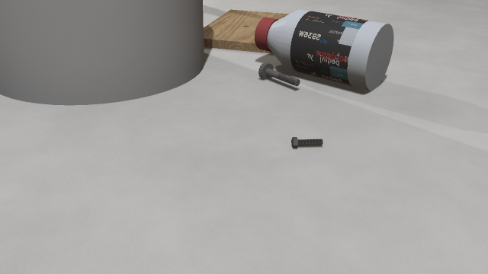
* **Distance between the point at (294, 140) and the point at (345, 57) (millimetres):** 106 millimeters
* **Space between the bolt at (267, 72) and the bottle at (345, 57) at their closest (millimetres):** 10 millimeters
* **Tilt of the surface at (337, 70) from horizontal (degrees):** 69°
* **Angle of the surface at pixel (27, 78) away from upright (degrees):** 0°
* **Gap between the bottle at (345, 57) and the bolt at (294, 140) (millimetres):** 90 millimeters
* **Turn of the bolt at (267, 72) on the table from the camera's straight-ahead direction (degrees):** 42°
